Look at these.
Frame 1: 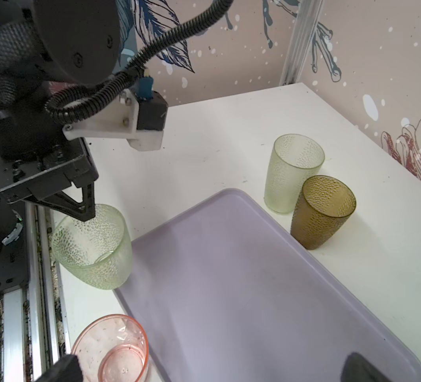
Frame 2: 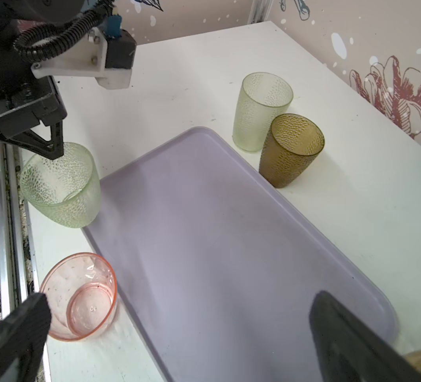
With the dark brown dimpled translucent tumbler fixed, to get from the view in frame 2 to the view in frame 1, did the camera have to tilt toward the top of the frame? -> yes
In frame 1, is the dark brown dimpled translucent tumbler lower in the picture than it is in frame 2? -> yes
